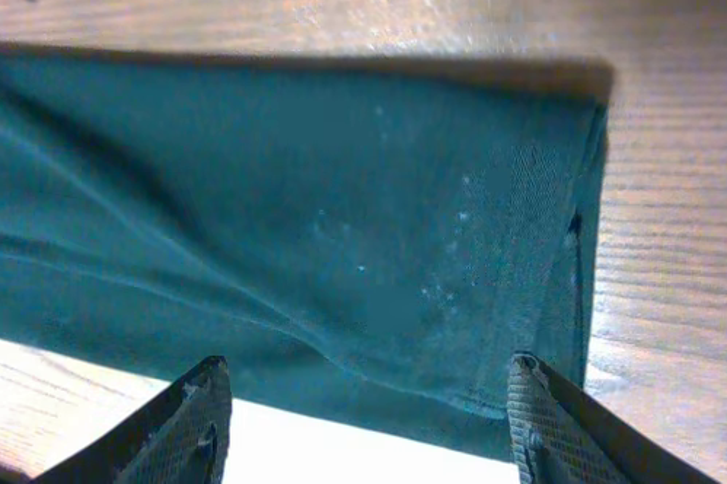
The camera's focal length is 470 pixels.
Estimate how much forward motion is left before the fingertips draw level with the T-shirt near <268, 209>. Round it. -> about 5 in
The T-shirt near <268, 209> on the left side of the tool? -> yes
